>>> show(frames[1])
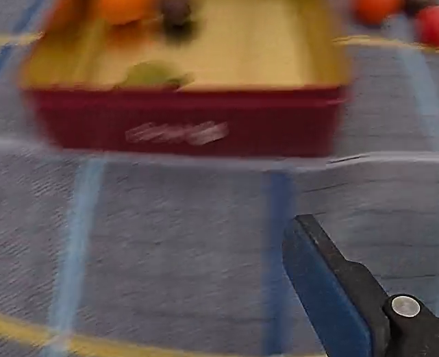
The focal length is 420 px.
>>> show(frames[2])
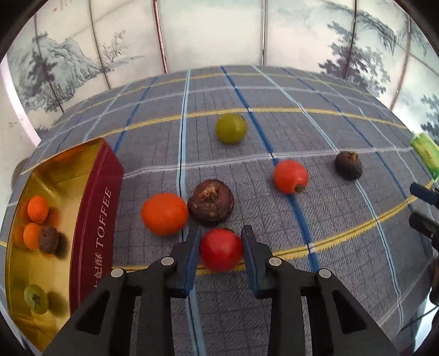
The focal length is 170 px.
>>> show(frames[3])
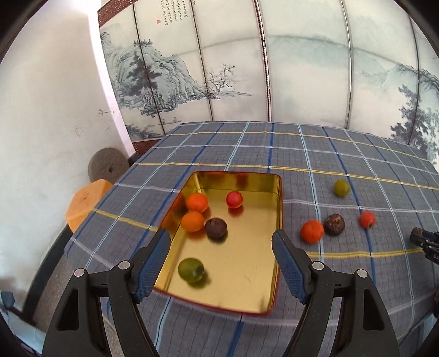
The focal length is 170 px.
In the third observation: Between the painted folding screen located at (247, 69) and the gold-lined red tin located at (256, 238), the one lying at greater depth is the painted folding screen.
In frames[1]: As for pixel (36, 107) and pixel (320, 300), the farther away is pixel (36, 107).
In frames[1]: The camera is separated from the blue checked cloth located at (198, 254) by 0.203 meters.
